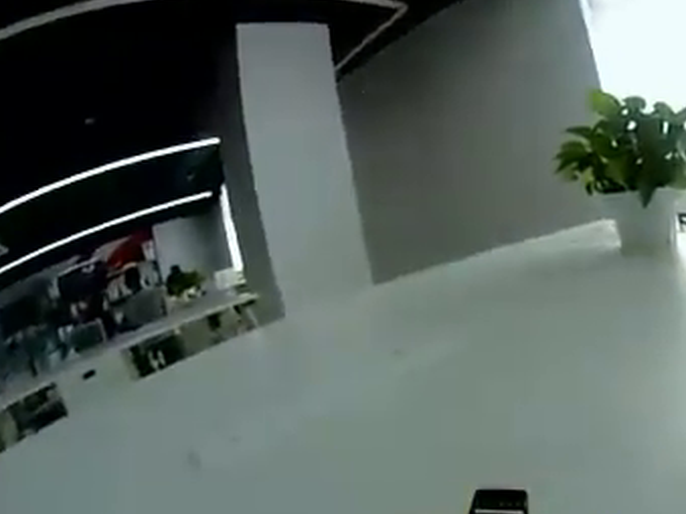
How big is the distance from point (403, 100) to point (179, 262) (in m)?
4.321

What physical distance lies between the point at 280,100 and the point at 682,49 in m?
2.350

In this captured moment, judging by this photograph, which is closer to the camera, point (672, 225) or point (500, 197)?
point (672, 225)

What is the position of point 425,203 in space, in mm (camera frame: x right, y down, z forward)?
(608, -408, 3192)

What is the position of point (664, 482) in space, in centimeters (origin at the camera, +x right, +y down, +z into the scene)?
(14.3, 10.1, 13.4)

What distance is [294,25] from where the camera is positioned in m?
2.658

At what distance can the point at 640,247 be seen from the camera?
736 mm

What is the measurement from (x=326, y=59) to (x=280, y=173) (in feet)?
2.877

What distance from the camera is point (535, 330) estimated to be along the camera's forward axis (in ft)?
1.335

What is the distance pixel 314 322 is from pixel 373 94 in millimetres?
3020

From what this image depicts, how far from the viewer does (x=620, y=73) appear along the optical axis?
1927 millimetres

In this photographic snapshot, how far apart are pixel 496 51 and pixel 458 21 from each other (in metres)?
0.419

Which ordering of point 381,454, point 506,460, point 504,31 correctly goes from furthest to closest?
point 504,31 → point 381,454 → point 506,460

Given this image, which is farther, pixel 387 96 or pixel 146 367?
pixel 146 367

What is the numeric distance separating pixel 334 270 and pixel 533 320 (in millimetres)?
2374

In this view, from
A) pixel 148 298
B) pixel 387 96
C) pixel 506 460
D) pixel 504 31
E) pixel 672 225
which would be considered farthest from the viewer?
pixel 148 298

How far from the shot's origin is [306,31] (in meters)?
2.706

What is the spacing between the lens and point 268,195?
261.1cm

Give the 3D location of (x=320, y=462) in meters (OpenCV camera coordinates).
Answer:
(-0.021, 0.136, 0.269)

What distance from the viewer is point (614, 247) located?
831 millimetres

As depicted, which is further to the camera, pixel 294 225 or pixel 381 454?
pixel 294 225

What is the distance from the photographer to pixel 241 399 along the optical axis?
46.6 centimetres

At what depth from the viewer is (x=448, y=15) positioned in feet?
8.790
